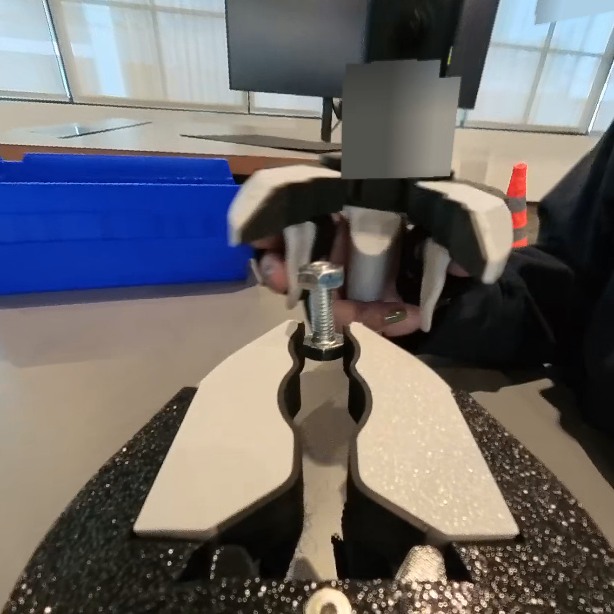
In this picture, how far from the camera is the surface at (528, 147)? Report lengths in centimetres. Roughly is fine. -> It's about 420 cm away.
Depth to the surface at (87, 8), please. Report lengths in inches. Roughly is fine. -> That's 136 in.
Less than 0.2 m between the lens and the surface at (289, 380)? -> Yes.
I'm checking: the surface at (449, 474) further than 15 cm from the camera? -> No.
